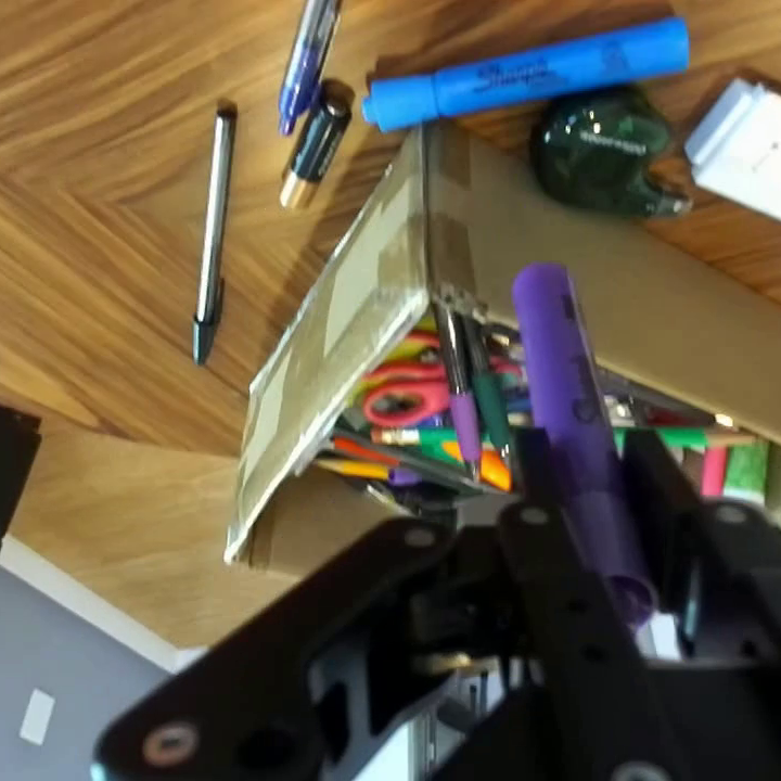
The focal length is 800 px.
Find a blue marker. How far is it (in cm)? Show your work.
Position in the image: (625, 55)
Edge pixels: (362, 112), (688, 41)
Size in pixels = sqrt((688 - 362)**2 + (112 - 41)**2) = 334 px
True size ~ 12.0 cm
Depth = focal length * true size / size in pixels = 800 * 12.0 / 334 = 28.7 cm
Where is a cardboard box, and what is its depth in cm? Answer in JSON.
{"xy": [461, 220], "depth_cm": 27.9}
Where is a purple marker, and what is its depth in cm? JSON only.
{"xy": [566, 399], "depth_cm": 17.6}
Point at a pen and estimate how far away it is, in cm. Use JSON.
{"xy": [225, 126], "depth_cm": 31.1}
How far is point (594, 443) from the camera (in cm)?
16.6
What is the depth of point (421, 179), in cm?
28.7
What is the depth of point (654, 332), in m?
0.309
